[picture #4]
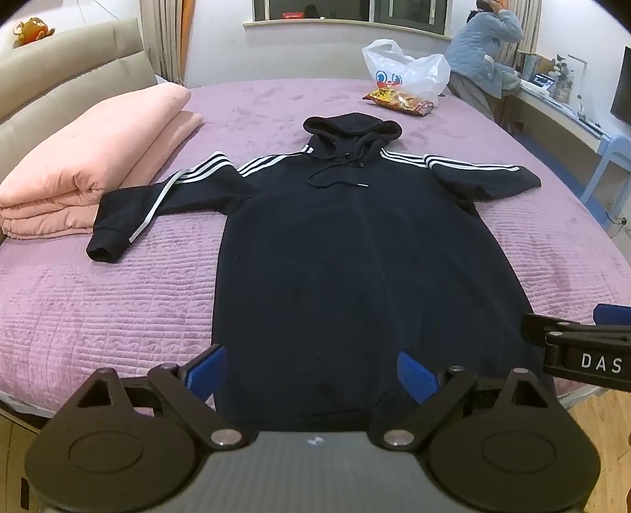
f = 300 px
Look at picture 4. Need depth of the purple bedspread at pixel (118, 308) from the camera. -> 0.389 meters.
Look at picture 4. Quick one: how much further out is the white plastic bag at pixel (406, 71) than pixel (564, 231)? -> 0.566 meters.
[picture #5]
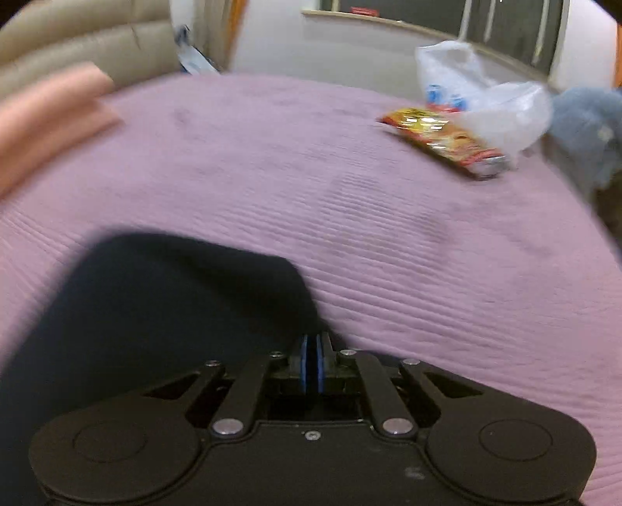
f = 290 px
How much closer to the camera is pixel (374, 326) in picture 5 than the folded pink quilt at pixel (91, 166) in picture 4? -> 0.199 meters.
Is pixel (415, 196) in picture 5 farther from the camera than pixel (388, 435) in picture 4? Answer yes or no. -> Yes.
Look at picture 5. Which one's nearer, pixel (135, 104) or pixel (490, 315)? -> Pixel (490, 315).
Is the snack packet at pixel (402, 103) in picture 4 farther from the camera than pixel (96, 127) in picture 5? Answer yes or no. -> Yes.
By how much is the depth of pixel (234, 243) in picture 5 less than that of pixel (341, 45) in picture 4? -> 1.383 meters.
